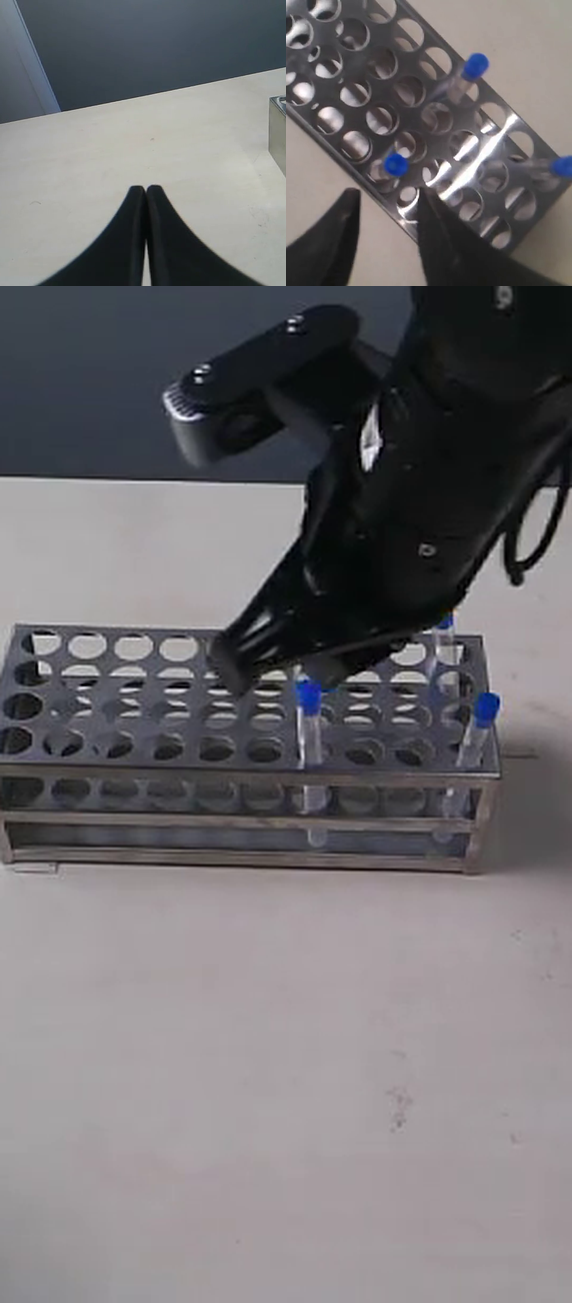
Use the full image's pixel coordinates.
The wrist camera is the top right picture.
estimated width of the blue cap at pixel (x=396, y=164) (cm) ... 1.4
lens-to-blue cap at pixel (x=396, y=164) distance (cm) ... 15.7
